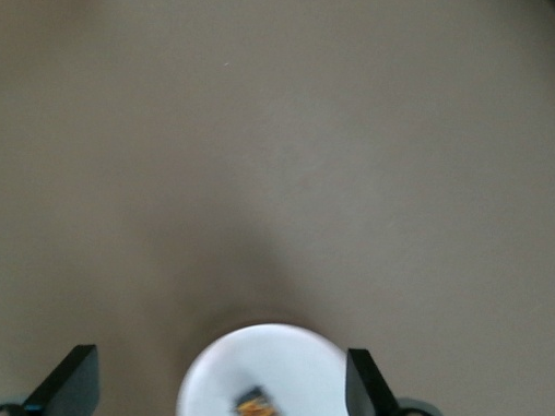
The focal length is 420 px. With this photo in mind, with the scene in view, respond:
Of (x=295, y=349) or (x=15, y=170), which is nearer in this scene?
(x=295, y=349)

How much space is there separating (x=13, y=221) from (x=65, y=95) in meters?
0.151

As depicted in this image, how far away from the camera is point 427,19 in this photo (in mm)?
437

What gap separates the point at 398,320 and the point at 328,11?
1.067 ft

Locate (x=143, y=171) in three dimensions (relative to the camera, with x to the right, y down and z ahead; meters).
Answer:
(-0.144, -0.039, 0.446)

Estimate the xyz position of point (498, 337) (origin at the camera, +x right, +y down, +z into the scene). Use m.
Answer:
(0.215, 0.127, 0.423)

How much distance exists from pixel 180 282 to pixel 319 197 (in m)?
0.170

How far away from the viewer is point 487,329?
16.67 inches

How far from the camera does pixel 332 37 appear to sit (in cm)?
44.1

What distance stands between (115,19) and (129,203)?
0.206 m

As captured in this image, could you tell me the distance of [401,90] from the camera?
17.15 inches

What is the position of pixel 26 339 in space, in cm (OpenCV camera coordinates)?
(-27.5, 14.4, 44.6)

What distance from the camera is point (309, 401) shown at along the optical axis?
42.6 cm

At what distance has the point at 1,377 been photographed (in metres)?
0.446

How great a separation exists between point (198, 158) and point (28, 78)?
21.7cm

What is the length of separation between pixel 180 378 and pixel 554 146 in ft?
1.451

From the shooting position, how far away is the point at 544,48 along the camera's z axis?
43.0 centimetres

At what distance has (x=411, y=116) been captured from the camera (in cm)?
43.4

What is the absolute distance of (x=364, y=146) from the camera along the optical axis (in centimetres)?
43.6
